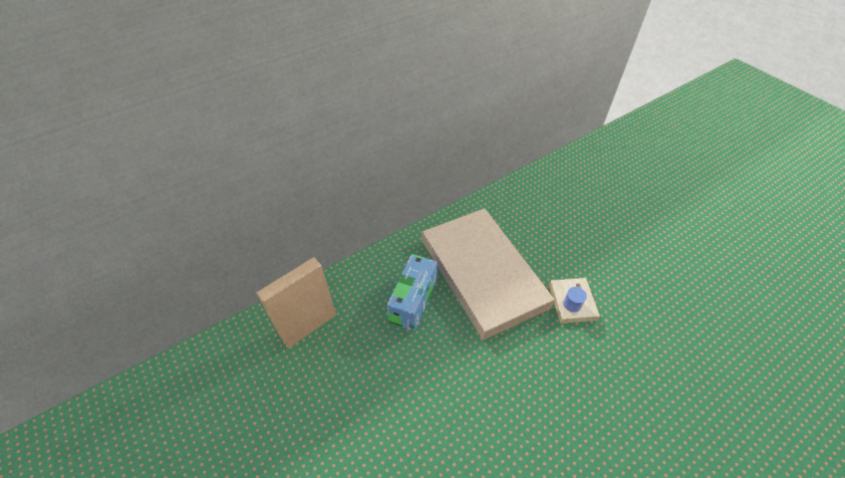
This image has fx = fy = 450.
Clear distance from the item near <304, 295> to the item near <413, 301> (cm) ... 7.4 centimetres
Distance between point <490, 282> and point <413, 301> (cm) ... 11.8 centimetres
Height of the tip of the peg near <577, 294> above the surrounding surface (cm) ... 2.5 centimetres
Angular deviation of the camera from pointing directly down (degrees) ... 38°
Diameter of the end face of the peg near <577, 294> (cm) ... 2.6 centimetres
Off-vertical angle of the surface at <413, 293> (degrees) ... 90°
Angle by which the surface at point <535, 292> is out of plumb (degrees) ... 90°
